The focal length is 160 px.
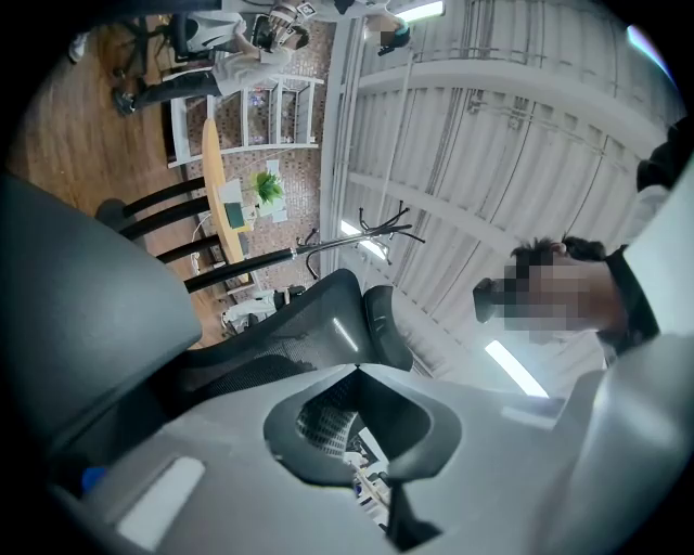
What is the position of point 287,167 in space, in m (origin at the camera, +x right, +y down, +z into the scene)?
(-1.064, -1.925, 2.379)

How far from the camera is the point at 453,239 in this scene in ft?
5.852

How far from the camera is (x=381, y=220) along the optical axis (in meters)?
2.580

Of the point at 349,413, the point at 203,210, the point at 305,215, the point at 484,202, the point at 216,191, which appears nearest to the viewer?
the point at 349,413

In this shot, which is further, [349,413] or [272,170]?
[272,170]

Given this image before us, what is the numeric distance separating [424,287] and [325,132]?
3.094 m

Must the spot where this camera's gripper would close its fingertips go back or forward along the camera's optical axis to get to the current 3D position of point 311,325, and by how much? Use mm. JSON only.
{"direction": "forward", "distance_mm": 247}

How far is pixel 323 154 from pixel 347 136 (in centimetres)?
54.8

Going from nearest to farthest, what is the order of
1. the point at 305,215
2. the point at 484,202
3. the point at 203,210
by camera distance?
1. the point at 203,210
2. the point at 484,202
3. the point at 305,215

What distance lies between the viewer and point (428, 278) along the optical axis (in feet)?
7.435

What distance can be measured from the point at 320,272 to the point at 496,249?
141.17 inches

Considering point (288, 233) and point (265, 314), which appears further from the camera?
point (288, 233)

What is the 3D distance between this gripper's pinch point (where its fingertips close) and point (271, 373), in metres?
0.260

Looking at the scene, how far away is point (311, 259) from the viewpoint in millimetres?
3743

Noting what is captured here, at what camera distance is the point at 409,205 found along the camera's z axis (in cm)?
212.8

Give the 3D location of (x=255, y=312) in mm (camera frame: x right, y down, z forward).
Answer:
(-1331, 464, 2089)

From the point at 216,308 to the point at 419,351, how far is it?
136.79 inches

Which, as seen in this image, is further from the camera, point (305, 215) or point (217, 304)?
point (305, 215)

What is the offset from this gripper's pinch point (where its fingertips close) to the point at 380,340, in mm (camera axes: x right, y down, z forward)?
(88, 145, 396)

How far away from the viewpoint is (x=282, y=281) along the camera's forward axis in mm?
3575

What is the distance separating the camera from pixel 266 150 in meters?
2.037

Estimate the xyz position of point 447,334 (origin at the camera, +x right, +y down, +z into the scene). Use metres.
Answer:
(1.470, 0.830, 2.203)

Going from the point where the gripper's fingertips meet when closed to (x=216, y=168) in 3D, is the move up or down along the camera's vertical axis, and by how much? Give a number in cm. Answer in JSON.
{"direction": "up", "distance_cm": 57.4}

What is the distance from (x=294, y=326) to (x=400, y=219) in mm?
2426

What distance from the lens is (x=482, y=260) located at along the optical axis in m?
1.575

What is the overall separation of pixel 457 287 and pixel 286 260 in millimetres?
2132

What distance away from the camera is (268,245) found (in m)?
2.971
